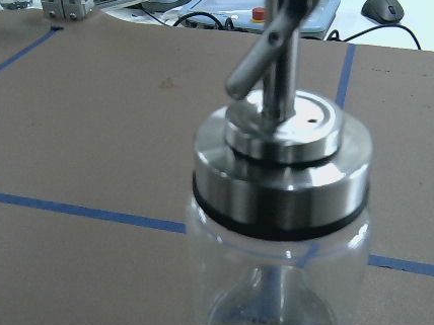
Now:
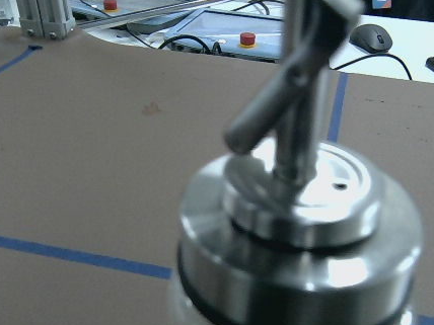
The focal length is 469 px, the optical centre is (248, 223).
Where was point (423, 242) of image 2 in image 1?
[419, 199]
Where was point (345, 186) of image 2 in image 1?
[315, 121]
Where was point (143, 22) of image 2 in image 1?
[157, 1]
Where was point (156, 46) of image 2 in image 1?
[171, 23]
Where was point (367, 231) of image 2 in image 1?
[330, 151]
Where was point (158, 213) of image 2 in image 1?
[176, 177]
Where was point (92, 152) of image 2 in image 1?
[114, 124]
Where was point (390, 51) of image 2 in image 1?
[401, 21]
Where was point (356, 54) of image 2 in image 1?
[366, 25]
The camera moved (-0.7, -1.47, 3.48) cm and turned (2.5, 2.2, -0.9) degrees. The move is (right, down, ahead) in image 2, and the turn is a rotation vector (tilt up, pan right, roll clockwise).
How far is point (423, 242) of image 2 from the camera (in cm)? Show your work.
In image 1: (419, 199)
Lens distortion: small
With the camera's turn undone = (419, 199) rotated by (-2.5, -2.2, 0.9) degrees = (399, 222)
Disparity in x = 399 − 423 = -24 px
Pixels from centre = 399 − 248 = 151 px
Depth = (focal length × move right − pixels from centre × move ahead) ÷ disparity = (469 × (-0.7) − 151 × 3.48) ÷ (-24) = (-328.3 − 525.48) ÷ (-24) = -853.78 ÷ (-24) = 35.6 cm
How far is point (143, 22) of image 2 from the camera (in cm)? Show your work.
In image 1: (157, 1)
Lens distortion: small
With the camera's turn undone = (157, 1) rotated by (-2.5, -2.2, 0.9) degrees = (143, 22)
Disparity in x = 143 − 143 = 0 px, too small to triangulate
Depth ≈ 96.6 cm
